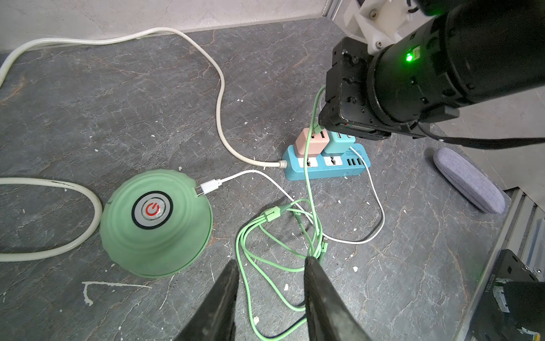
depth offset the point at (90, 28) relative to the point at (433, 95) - 9.6 inches
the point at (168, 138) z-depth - 12.1 inches
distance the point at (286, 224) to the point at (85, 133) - 12.7 inches
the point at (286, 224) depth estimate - 11.5 inches
